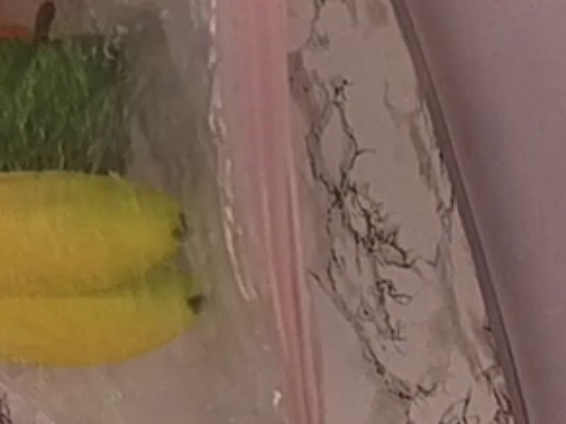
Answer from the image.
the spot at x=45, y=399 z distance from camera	0.36 metres
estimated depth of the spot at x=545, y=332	0.53 metres
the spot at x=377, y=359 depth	0.48 metres
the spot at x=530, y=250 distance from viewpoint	0.52 metres
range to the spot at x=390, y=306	0.49 metres
